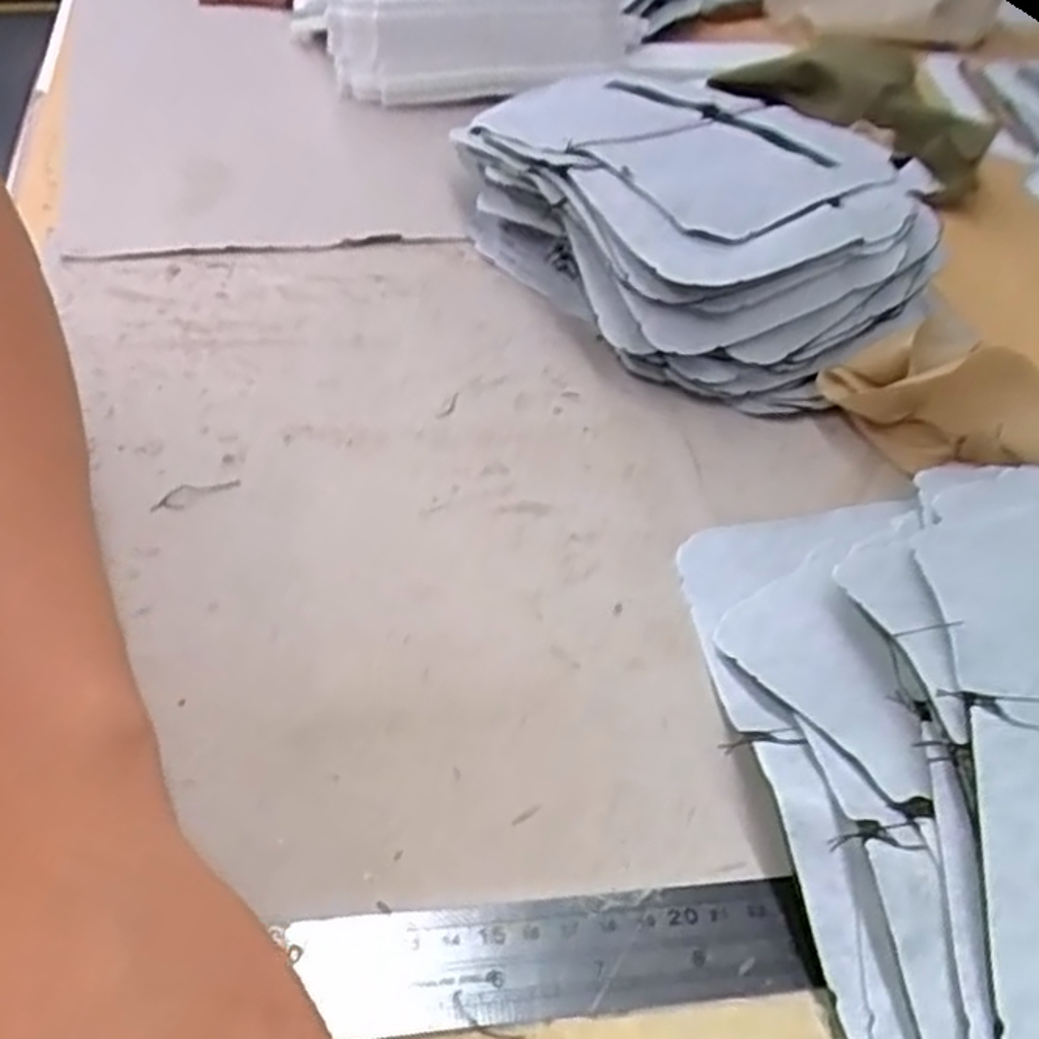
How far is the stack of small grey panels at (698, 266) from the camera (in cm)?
49.2
